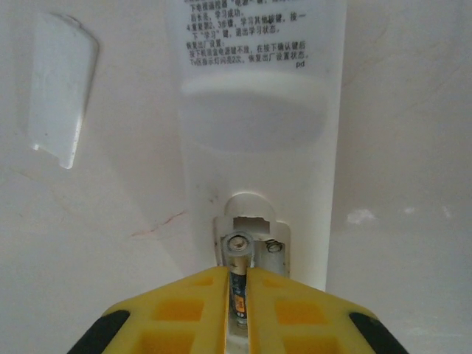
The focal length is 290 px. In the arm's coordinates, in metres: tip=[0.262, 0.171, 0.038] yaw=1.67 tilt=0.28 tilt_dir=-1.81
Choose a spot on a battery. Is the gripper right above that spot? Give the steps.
Battery: at (237, 272)
Spot straight below the gripper: (238, 280)
Error right in the image: about 0.000 m
Error up in the image: about 0.003 m
Image right, in the arm's axes = (cos(yaw), sin(yaw)) = (cos(1.67), sin(1.67)) = (-0.099, 0.995)
Image up, in the arm's axes = (-sin(yaw), cos(yaw)) = (-0.995, -0.099)
Move = error right * image right + error up * image up = 0.000 * (-0.099, 0.995) + 0.003 * (-0.995, -0.099) = (-0.003, 0.000) m
Target = tip + move = (0.262, 0.171) + (-0.003, 0.000) = (0.259, 0.171) m
Length of the move = sqrt((-0.003)^2 + 0.000^2) = 0.003 m
Lined up (within 0.02 m)? 0.003 < 0.02, so yes
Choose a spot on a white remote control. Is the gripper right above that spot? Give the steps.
White remote control: at (259, 110)
Spot straight below the gripper: (238, 280)
Error right in the image: about 0.004 m
Error up in the image: about 0.053 m
Image right, in the arm's axes = (cos(yaw), sin(yaw)) = (cos(1.67), sin(1.67)) = (-0.099, 0.995)
Image up, in the arm's axes = (-sin(yaw), cos(yaw)) = (-0.995, -0.099)
Move = error right * image right + error up * image up = 0.004 * (-0.099, 0.995) + 0.053 * (-0.995, -0.099) = (-0.053, -0.001) m
Target = tip + move = (0.262, 0.171) + (-0.053, -0.001) = (0.209, 0.170) m
Length of the move = sqrt((-0.053)^2 + (-0.001)^2) = 0.053 m
Lined up (within 0.02 m)? 0.053 >= 0.02, so no
